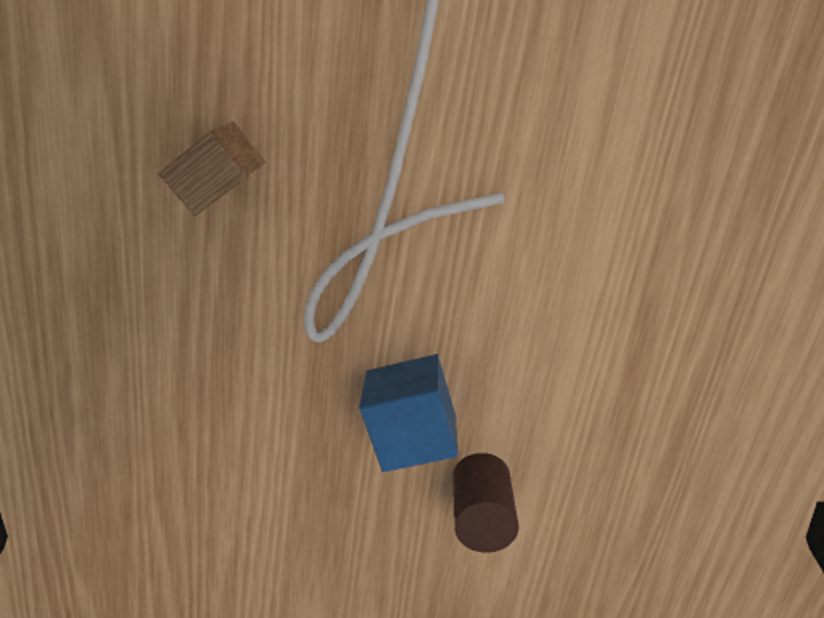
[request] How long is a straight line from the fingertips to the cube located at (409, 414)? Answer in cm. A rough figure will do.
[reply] 28 cm
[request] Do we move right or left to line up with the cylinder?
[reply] Right
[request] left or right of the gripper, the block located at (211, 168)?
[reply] Left
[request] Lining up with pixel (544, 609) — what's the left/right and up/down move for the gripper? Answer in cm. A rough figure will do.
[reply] Right by 10 cm, down by 34 cm
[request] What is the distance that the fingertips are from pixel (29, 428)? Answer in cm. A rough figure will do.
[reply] 43 cm
